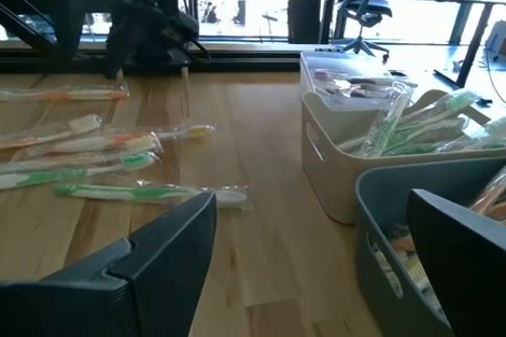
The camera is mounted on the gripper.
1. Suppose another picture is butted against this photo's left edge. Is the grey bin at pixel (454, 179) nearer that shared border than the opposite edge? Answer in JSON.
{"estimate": "no"}
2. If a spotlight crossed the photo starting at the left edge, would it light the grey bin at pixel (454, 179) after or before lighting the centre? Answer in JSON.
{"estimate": "after"}
